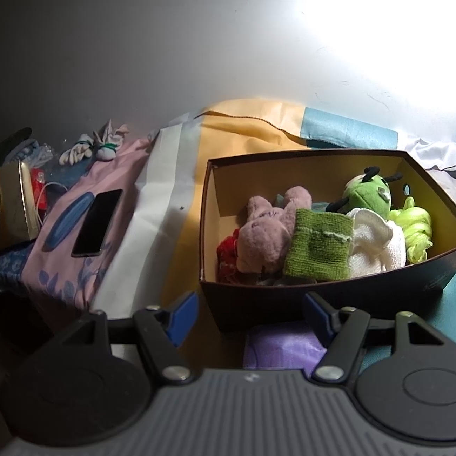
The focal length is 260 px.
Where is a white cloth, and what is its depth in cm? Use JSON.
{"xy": [379, 244], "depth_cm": 26.4}
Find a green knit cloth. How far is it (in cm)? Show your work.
Location: (319, 252)
Edges: (291, 241), (349, 249)
Size in pixels = sqrt((349 - 291)**2 + (249 - 241)**2) = 59 px
Real size ~ 5.9 cm
Distance = focal length * real size / size in pixels = 260 * 5.9 / 59 = 26.0 cm
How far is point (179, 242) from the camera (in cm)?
40.0
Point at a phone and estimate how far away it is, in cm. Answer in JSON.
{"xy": [98, 217], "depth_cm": 45.5}
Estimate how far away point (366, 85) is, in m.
0.486
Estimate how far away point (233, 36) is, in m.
0.450
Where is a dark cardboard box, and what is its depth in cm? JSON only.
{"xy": [233, 179], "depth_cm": 37.7}
